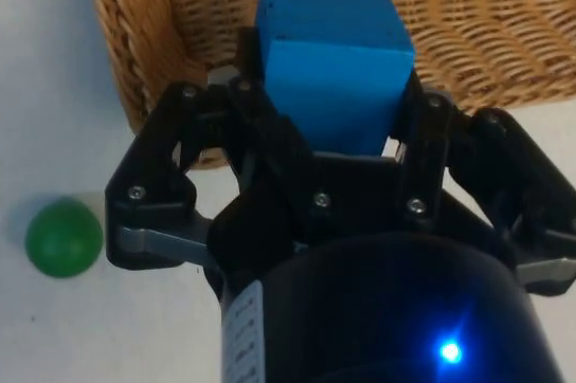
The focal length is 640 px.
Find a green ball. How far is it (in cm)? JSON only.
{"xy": [64, 240], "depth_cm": 35.9}
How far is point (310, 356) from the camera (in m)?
0.105
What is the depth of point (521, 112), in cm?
41.5
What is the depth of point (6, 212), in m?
0.387
